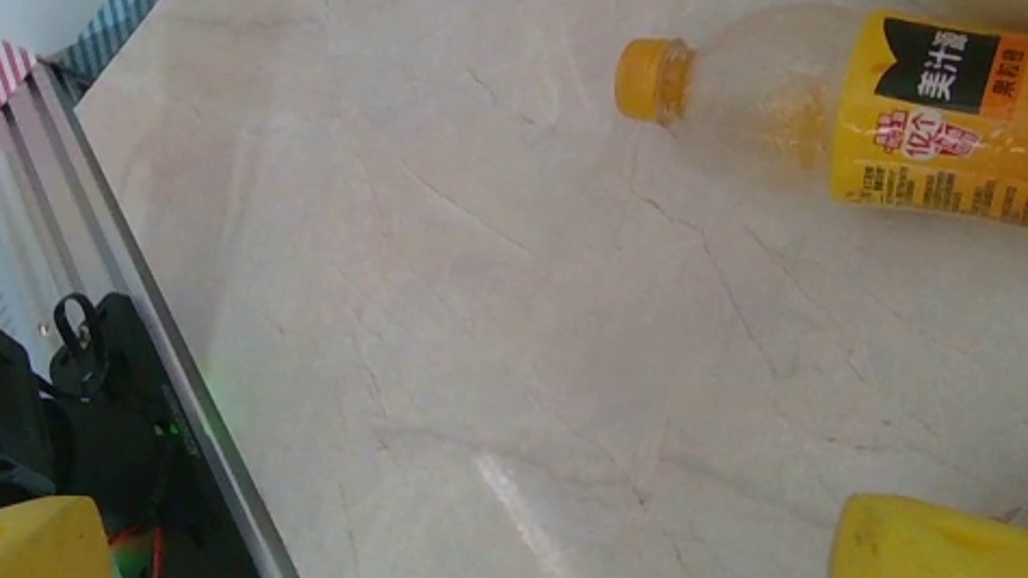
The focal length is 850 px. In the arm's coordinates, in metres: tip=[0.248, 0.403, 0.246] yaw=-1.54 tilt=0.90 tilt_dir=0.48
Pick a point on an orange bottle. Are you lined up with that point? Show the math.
Orange bottle: at (953, 128)
Going straight down, the gripper lands at: (800, 513)
Gap right in the picture: about 0.062 m
Gap up in the picture: about 0.102 m
Picture right, in the arm's axes = (cos(yaw), sin(yaw)) = (cos(-1.54), sin(-1.54)) = (0.031, -1.000)
Picture up, in the arm's axes = (-sin(yaw), cos(yaw)) = (1.000, 0.031)
Move = gap right * picture right + gap up * picture up = 0.062 * (0.031, -1.000) + 0.102 * (1.000, 0.031) = (0.104, -0.059) m
Target = tip + move = (0.248, 0.403) + (0.104, -0.059) = (0.352, 0.344) m
Distance to move = sqrt(0.104^2 + (-0.059)^2) = 0.120 m
Lined up (within 0.02 m)? 0.120 >= 0.02, so no
